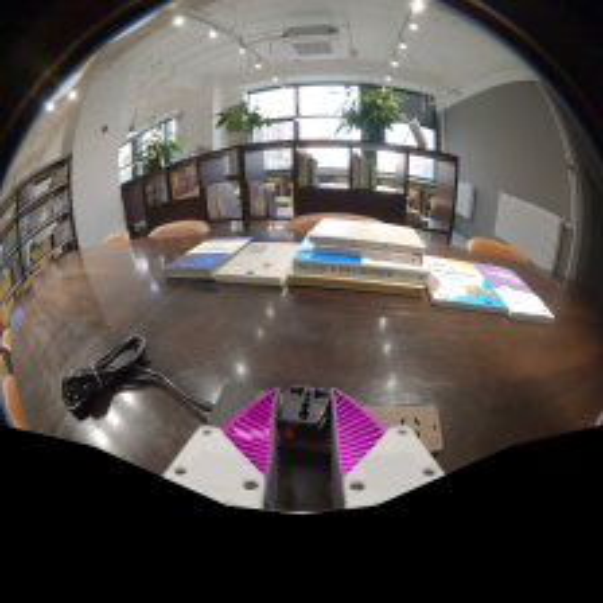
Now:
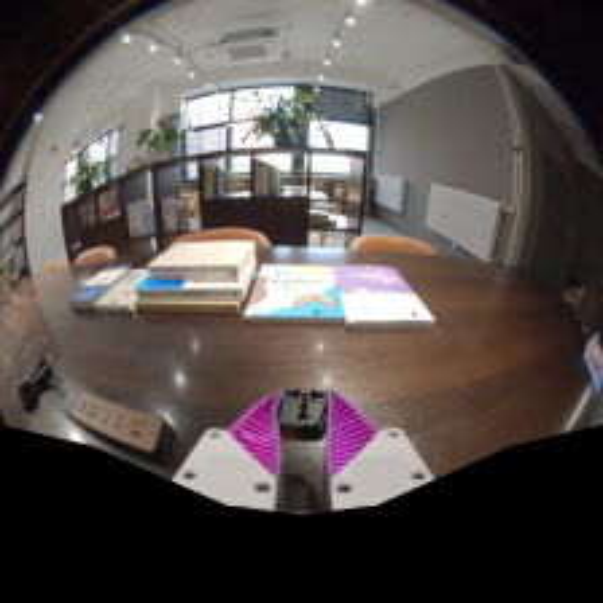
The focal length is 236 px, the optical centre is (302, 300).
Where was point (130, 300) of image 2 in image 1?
[277, 272]
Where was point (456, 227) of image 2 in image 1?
[522, 238]
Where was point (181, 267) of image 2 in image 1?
[359, 242]
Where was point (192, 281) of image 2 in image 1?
[370, 258]
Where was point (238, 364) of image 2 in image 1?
[454, 346]
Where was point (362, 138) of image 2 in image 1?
[429, 141]
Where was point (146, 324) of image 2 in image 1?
[316, 301]
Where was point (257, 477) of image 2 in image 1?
on the gripper
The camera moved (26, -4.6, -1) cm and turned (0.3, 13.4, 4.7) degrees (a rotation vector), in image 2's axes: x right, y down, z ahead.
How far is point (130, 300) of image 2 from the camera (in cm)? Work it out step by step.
Match in image 1: (277, 272)
Lens distortion: too large to triangulate
Estimated depth ≈ 47.1 cm
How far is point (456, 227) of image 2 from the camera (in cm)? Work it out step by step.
Match in image 1: (522, 238)
Lens distortion: too large to triangulate
Estimated depth ≈ 249.3 cm
